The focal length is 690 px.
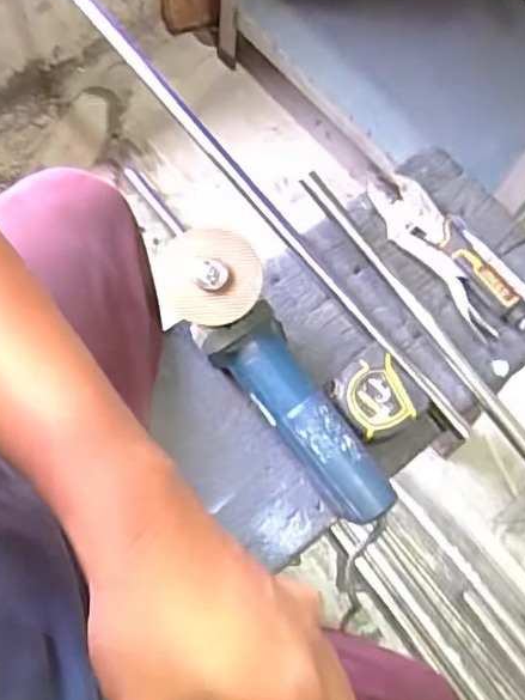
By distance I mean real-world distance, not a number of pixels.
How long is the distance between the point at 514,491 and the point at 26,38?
1.061m

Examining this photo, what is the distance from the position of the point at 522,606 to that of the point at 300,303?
609 millimetres

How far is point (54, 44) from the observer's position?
3.839 feet

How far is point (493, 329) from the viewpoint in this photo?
2.282ft

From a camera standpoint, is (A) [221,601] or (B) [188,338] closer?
(A) [221,601]

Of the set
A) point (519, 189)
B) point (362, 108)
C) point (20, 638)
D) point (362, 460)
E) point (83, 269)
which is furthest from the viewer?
point (362, 108)

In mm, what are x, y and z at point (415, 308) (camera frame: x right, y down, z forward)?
(151, -41, 695)

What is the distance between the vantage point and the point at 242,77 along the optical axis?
1.257 metres

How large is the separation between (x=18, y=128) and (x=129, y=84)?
210 millimetres

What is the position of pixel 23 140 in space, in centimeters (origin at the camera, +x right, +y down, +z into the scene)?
(-42.5, -36.8, 120.8)

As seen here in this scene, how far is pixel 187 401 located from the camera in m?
0.675

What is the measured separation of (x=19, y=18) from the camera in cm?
108.5

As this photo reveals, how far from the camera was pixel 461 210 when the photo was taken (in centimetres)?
73.7

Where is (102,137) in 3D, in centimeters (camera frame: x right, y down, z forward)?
(-28.2, -37.0, 120.0)

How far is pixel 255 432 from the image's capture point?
65.7cm

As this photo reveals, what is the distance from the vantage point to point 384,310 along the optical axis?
0.706 meters

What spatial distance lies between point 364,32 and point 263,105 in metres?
0.221

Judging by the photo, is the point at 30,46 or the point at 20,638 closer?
the point at 20,638

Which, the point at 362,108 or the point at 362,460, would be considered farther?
the point at 362,108

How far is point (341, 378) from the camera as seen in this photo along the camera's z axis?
2.074 ft

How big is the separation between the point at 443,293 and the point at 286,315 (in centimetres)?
16.1

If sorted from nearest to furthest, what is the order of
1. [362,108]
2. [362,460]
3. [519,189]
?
[362,460], [519,189], [362,108]

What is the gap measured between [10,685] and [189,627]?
0.079 metres
